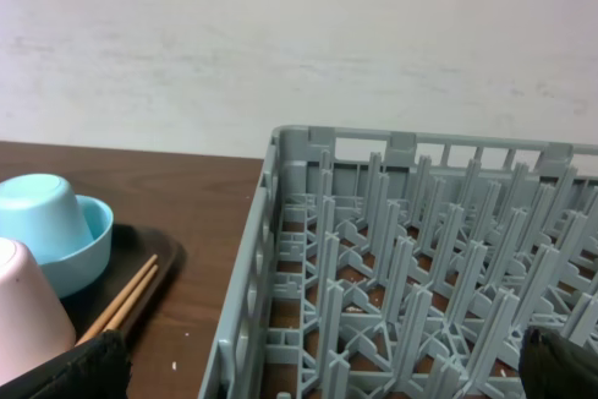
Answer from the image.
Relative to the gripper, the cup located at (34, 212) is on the left.
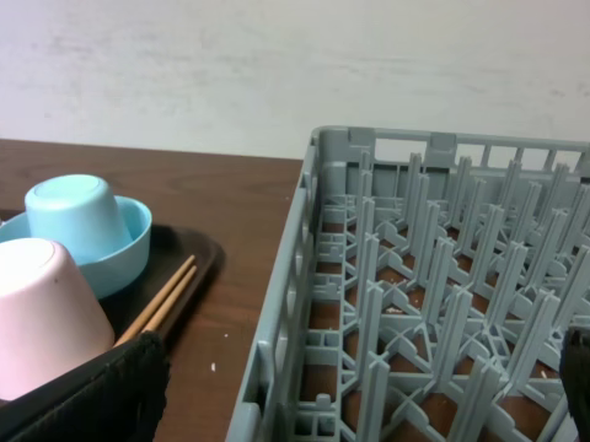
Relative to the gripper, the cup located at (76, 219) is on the left.
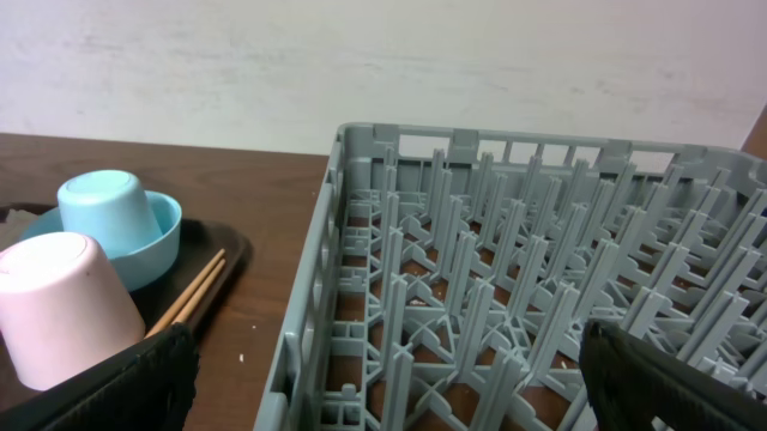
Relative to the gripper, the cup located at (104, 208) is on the left.
